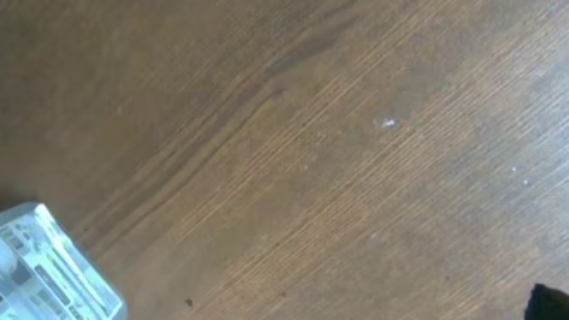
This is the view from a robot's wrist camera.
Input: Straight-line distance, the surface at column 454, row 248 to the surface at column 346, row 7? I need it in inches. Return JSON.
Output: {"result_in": 6.5}
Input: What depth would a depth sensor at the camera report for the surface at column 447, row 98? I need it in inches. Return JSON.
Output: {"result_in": 13.7}
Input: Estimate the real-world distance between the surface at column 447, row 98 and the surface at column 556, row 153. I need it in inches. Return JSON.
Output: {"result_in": 2.7}
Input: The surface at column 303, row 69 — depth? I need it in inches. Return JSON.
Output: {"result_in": 13.9}
